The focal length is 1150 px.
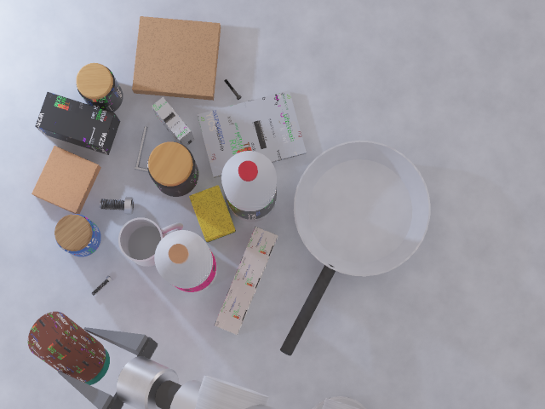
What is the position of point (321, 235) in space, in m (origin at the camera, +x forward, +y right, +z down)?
(2.042, 0.087, 0.055)

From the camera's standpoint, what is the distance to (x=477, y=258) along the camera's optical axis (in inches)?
80.31

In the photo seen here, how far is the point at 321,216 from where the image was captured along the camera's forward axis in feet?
6.712

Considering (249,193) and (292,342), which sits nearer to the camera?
(249,193)

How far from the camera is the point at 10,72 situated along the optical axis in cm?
208.5

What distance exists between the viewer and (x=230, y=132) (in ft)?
6.750

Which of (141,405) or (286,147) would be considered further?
(286,147)

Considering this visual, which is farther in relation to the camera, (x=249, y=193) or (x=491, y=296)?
(x=491, y=296)

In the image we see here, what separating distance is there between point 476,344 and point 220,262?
1.560 feet

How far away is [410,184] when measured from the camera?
2.040 metres

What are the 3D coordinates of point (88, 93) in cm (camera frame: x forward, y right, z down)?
(194.6, -31.1, -18.9)

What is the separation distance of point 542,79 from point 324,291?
21.98 inches

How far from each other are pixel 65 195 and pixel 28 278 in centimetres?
16.3

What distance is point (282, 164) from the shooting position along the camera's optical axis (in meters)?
2.062

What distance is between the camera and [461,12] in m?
2.098

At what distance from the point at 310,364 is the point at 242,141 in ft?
1.355

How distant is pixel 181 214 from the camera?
80.75 inches

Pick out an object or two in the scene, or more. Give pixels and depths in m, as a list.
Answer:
- bolt (118,204): 2.031 m
- box (66,180): 2.026 m
